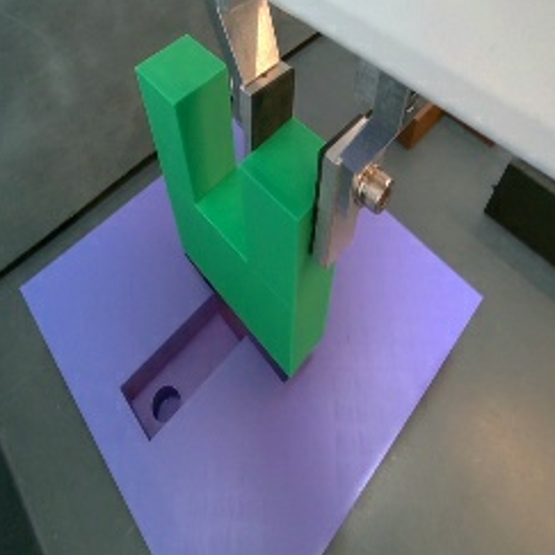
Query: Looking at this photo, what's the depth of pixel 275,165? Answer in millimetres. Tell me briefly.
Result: Estimated at 139 mm.
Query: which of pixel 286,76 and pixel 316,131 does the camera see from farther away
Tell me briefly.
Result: Pixel 316,131 is the farther one.
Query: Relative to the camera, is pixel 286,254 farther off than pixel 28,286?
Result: No.
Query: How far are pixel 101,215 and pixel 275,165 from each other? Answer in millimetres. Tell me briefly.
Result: Looks like 271 mm.
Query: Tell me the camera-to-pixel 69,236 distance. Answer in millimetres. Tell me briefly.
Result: About 338 mm from the camera.
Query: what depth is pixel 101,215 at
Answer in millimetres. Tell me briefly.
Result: Maybe 348 mm.
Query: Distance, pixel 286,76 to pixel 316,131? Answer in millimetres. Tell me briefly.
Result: ~274 mm
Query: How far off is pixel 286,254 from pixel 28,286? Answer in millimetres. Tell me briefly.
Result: Just about 208 mm.
